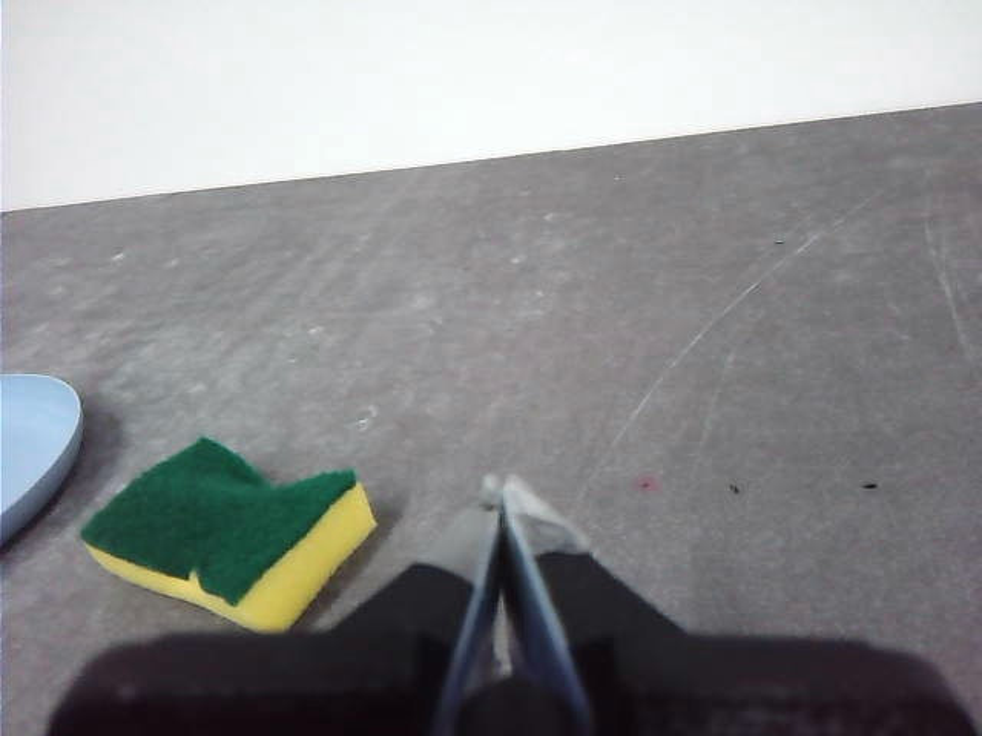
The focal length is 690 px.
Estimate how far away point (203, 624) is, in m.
0.28
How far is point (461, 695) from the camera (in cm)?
8.3
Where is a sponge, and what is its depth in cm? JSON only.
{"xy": [229, 529], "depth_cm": 27.6}
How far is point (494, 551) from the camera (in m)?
0.11
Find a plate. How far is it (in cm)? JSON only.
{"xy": [34, 443], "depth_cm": 40.4}
